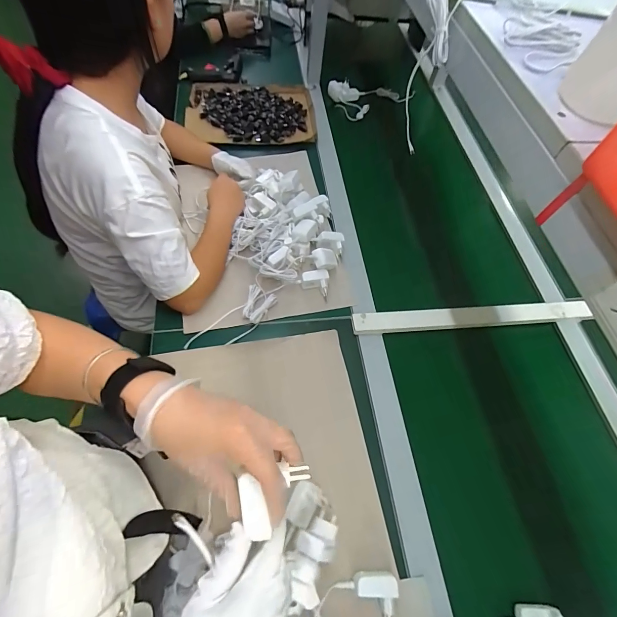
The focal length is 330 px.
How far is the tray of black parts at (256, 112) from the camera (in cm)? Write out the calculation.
Edge pixels: (185, 114), (315, 114)
True size ≈ 37.7 cm
Size in the image = 315 - 185 = 130 px
Depth = focal length * true size / size in the image = 330 * 37.7 / 130 = 95.7 cm
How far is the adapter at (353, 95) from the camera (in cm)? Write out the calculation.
Edge pixels: (327, 85), (404, 101)
True size ≈ 25.9 cm
Size in the image = sqrt((404 - 327)^2 + (101 - 85)^2) = 79 px
Depth = focal length * true size / size in the image = 330 * 25.9 / 79 = 108.2 cm
